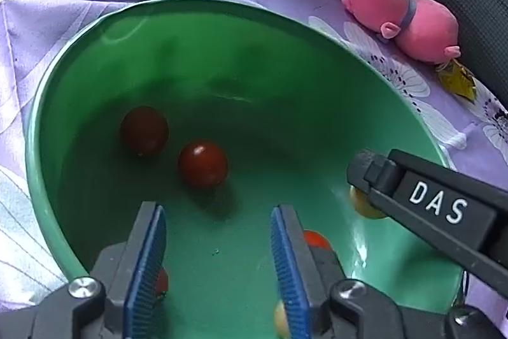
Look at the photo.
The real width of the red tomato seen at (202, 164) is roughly 3 cm.
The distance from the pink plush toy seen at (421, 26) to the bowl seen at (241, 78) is 34 cm.
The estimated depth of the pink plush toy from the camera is 46 cm.
